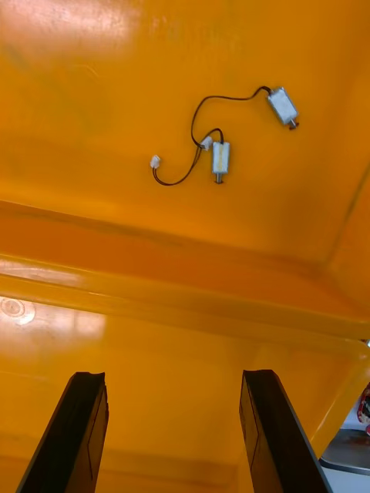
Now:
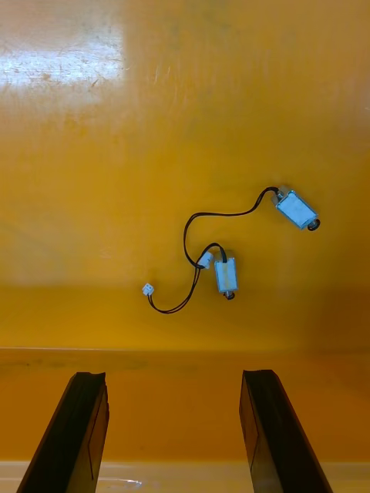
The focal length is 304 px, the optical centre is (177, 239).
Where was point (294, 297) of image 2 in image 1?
[269, 194]
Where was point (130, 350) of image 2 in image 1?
[127, 222]
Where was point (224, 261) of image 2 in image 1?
[221, 143]
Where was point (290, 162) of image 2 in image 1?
[283, 70]
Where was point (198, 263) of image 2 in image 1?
[200, 143]
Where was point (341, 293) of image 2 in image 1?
[306, 197]
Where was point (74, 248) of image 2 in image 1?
[103, 112]
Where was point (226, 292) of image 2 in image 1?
[217, 175]
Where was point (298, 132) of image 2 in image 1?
[293, 46]
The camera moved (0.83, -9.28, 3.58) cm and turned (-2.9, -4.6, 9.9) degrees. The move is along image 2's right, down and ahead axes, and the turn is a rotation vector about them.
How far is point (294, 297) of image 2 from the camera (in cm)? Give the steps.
Match in image 1: (269, 194)
Lens distortion: small
With the camera's turn undone = (269, 194) rotated by (2.9, 4.6, -9.9) degrees = (286, 159)
Parallax in y = 159 - 297 = -138 px
Pixels from centre = 159 - 239 = -80 px
Depth = (focal length * move down - pixels from centre * move ahead) / parallax = (304 * (-9.28) - (-80) * 3.58) / (-138) = (-2821.12 - (-286.4)) / (-138) = -2534.72 / (-138) = 18.4 cm
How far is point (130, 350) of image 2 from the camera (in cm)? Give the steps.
Match in image 1: (127, 222)
Lens distortion: small
With the camera's turn undone = (127, 222) rotated by (2.9, 4.6, -9.9) degrees = (148, 214)
Parallax in y = 214 - 350 = -136 px
Pixels from centre = 214 - 239 = -25 px
Depth = (focal length * move down - pixels from centre * move ahead) / parallax = (304 * (-9.28) - (-25) * 3.58) / (-136) = (-2821.12 - (-89.5)) / (-136) = -2731.62 / (-136) = 20.1 cm
